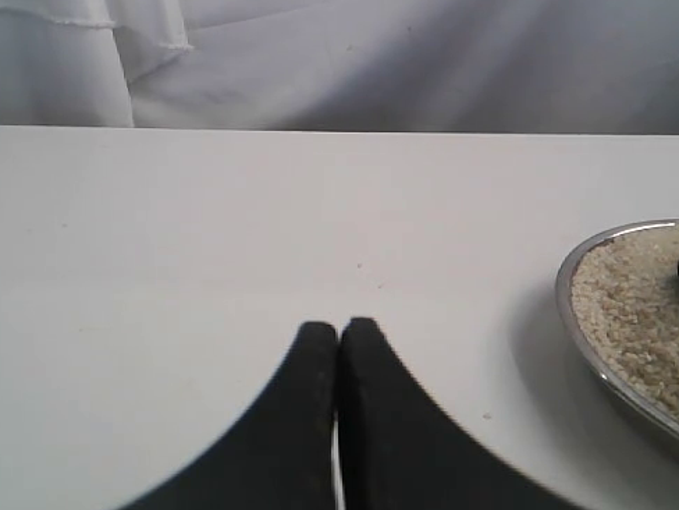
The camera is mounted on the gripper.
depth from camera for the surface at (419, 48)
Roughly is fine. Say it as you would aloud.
Eight hundred two millimetres

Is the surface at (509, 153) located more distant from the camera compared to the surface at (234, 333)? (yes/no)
Yes

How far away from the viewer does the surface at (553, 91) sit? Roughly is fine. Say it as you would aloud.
Eight hundred sixty-six millimetres

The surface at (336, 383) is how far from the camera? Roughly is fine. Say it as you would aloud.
One hundred millimetres

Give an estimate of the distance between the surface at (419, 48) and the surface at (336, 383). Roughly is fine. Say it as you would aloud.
Seven hundred fifty-six millimetres

